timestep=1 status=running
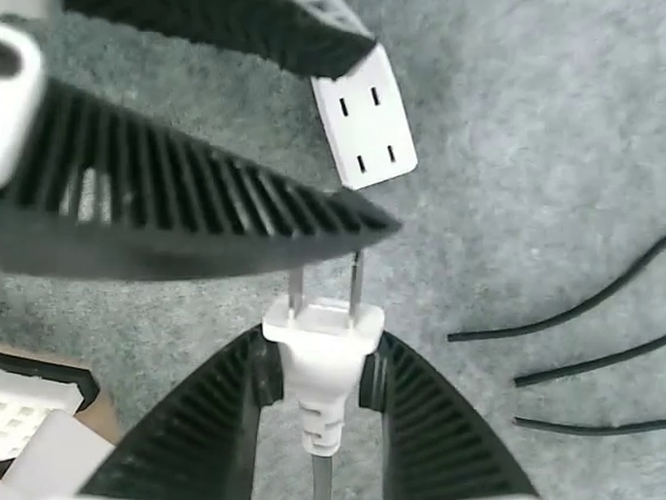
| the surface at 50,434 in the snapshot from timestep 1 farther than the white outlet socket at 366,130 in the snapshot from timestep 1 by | 1.4 in |
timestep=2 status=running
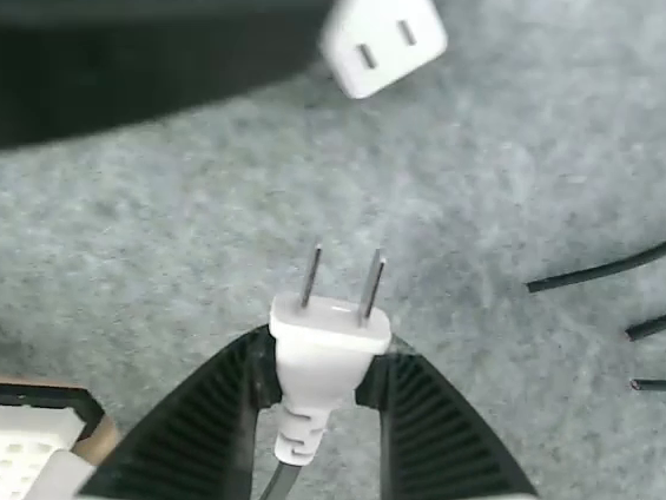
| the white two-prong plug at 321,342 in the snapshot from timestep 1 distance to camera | 4.5 in |
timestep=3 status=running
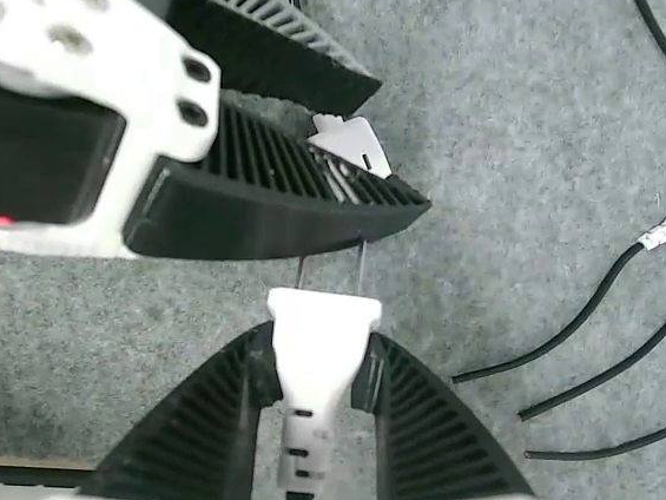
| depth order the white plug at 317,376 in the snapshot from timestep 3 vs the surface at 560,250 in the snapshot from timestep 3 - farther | The surface at 560,250 in the snapshot from timestep 3 |
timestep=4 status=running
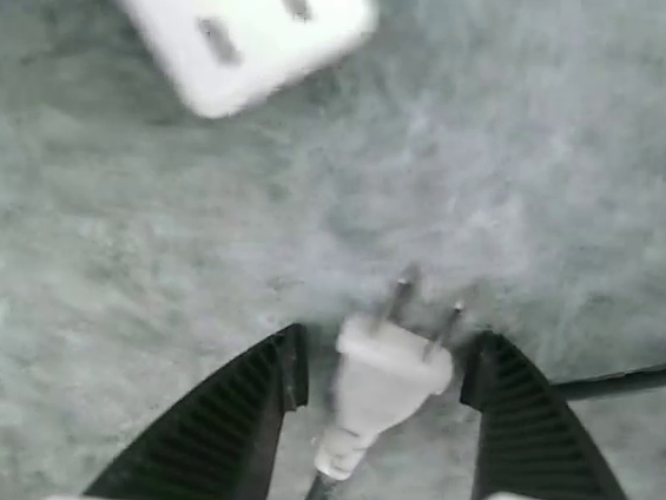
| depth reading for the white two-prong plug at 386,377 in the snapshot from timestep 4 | 4.4 in |
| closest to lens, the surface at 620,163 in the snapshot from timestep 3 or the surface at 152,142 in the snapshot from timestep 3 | The surface at 152,142 in the snapshot from timestep 3 |
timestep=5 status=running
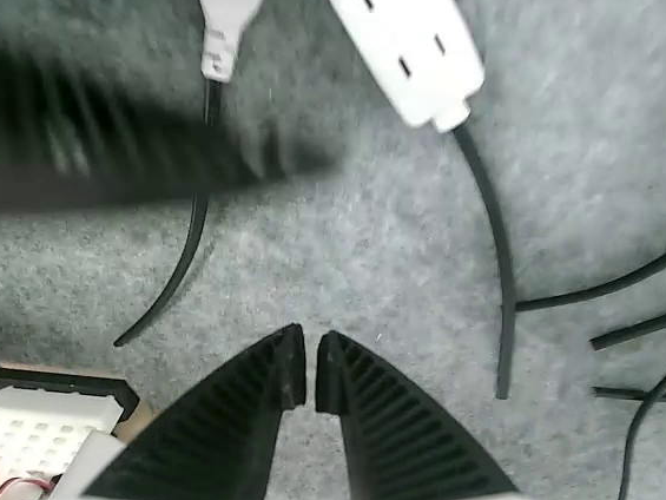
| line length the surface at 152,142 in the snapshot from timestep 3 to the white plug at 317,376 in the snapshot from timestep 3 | 2.3 in |
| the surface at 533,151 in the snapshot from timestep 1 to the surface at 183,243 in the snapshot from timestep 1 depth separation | 6.0 in |
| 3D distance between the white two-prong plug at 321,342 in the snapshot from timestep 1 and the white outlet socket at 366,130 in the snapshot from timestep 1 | 4.2 in |
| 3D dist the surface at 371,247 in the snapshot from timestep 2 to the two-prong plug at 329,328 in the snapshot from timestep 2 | 3.0 in |
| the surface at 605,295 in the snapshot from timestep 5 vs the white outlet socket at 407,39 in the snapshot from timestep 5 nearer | The white outlet socket at 407,39 in the snapshot from timestep 5 |
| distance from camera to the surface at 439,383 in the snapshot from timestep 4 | 4.4 in |
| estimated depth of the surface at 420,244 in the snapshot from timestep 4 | 4.4 in |
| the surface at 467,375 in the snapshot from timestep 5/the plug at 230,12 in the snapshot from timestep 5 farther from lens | The surface at 467,375 in the snapshot from timestep 5 |
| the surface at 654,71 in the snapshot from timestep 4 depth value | 3.8 in |
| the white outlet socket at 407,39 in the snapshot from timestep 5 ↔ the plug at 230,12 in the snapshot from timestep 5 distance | 2.3 in |
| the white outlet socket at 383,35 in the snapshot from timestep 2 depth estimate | 5.5 in |
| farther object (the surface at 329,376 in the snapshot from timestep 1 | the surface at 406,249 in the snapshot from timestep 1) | The surface at 406,249 in the snapshot from timestep 1 |
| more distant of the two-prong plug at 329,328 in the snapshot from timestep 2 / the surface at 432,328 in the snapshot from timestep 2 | The surface at 432,328 in the snapshot from timestep 2 |
